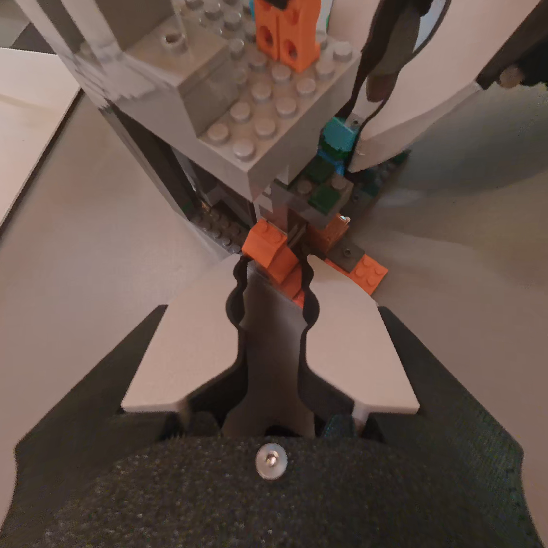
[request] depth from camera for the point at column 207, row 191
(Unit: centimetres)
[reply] 13.7
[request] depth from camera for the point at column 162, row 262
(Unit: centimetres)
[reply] 16.0
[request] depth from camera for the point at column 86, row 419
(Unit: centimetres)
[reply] 5.8
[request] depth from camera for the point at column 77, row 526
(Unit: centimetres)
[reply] 4.1
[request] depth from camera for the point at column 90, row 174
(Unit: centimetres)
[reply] 18.2
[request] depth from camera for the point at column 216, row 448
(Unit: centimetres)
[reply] 5.0
